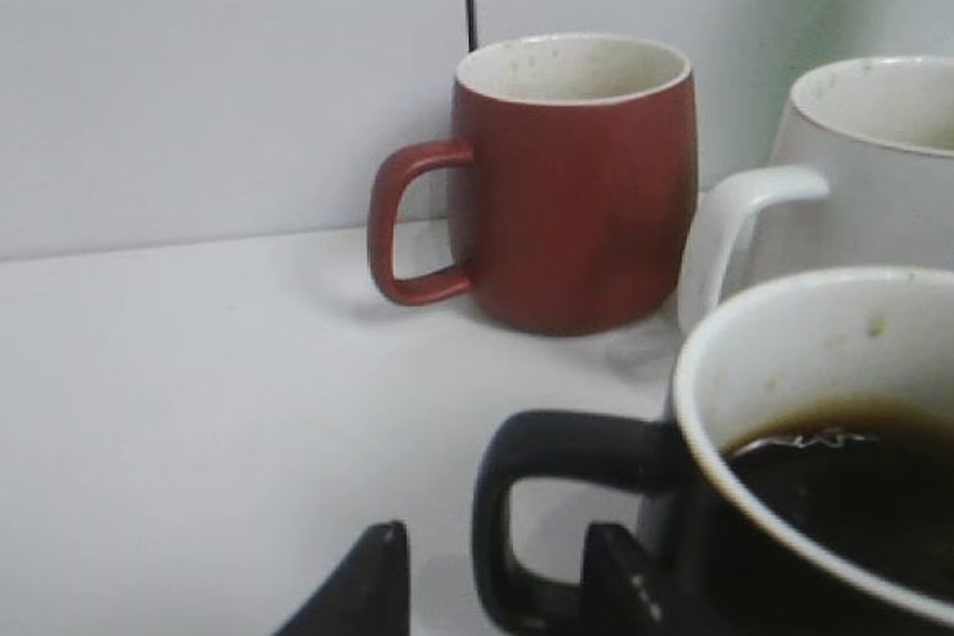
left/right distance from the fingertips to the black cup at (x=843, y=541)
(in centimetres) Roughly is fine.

Right: 6 cm

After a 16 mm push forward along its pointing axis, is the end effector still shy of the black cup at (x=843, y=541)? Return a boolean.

True

